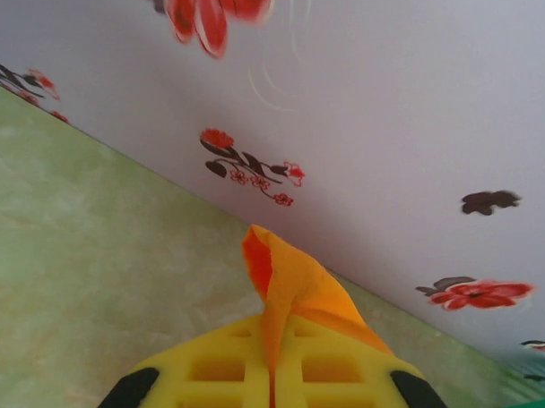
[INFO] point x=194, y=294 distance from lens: 36.1 cm
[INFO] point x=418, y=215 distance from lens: 32.4 cm
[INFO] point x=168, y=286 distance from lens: 35.0 cm
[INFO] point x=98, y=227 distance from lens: 33.6 cm
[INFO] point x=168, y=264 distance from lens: 35.8 cm
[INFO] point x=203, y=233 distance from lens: 39.0 cm
